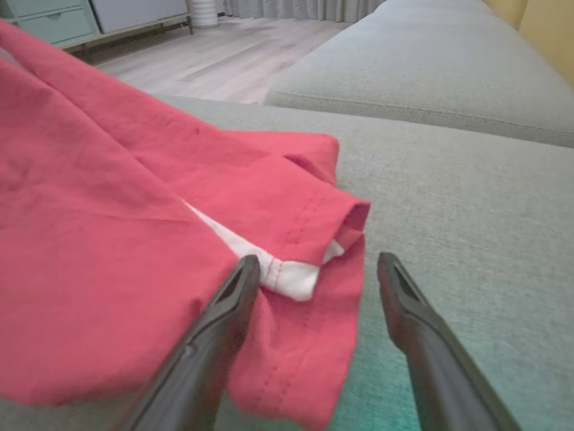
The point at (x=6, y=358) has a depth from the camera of 4 inches.
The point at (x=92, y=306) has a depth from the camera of 4 inches.
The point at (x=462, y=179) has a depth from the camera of 8 inches.
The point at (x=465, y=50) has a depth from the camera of 23 inches.
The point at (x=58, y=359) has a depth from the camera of 4 inches.
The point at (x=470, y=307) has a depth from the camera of 5 inches.
